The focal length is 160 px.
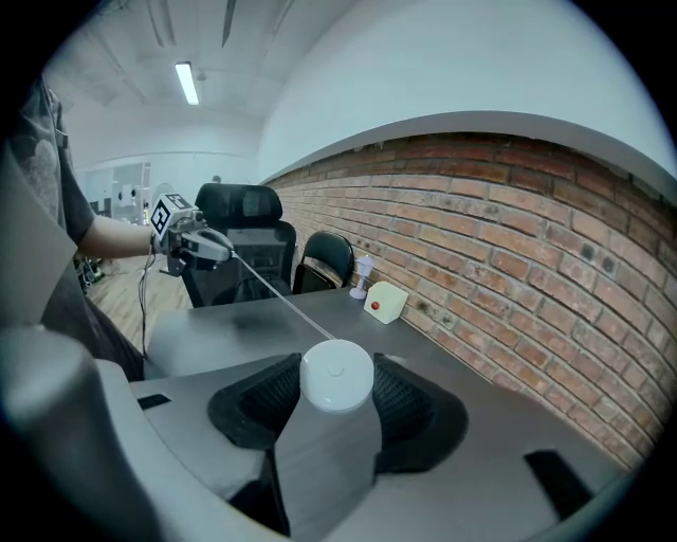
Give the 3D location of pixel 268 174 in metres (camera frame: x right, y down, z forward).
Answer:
(-0.979, -1.368, 1.875)

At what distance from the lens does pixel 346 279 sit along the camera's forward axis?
0.823 m

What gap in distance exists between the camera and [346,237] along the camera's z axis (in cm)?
85.6

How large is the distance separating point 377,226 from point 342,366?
0.665 meters

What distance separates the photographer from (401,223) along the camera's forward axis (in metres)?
0.583

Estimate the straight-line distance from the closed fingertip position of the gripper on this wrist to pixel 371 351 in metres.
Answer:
0.371

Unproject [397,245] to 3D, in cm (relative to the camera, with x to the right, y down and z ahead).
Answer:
(22.7, -11.4, 60.6)

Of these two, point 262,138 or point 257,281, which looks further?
point 262,138

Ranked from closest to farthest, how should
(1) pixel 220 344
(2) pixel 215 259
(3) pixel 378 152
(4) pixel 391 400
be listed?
(4) pixel 391 400, (2) pixel 215 259, (1) pixel 220 344, (3) pixel 378 152

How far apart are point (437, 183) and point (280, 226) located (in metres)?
0.664

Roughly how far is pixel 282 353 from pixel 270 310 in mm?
182

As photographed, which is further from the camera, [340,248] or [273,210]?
[340,248]

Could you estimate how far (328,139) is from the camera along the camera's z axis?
0.698m

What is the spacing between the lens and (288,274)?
777 millimetres

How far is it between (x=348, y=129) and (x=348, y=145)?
0.322 ft

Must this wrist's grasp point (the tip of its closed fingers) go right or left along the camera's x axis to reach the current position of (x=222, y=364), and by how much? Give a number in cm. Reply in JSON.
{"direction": "left", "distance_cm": 26.0}

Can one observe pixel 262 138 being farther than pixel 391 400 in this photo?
Yes

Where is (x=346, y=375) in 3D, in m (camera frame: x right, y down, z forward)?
(0.004, 0.066, 0.094)

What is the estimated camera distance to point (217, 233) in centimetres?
30.2

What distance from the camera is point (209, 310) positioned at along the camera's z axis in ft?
1.403

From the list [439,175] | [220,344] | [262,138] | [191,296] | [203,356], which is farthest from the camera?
[262,138]

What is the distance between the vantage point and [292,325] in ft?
1.530

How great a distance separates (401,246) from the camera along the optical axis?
23.26 inches

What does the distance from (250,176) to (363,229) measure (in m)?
3.600

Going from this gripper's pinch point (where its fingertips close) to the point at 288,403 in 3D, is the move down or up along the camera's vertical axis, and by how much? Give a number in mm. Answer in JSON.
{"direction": "down", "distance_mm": 25}

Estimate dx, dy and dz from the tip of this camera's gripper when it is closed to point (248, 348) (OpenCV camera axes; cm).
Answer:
(-22.4, 13.6, 24.4)

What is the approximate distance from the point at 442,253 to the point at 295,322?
0.522 meters
